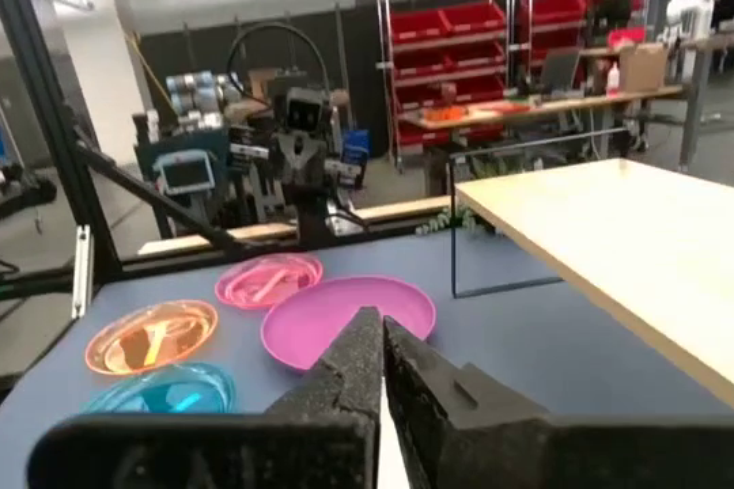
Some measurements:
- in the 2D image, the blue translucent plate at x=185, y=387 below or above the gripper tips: Below.
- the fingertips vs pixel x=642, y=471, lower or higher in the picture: Higher.
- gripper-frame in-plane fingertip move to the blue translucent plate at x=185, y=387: 16 centimeters to the left, 24 centimeters down.
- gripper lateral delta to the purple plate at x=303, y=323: 4 centimeters to the left.
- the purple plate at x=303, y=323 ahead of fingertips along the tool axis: 36 centimeters.
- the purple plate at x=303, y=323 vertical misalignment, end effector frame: 21 centimeters down.
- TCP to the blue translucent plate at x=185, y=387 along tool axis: 27 centimeters.
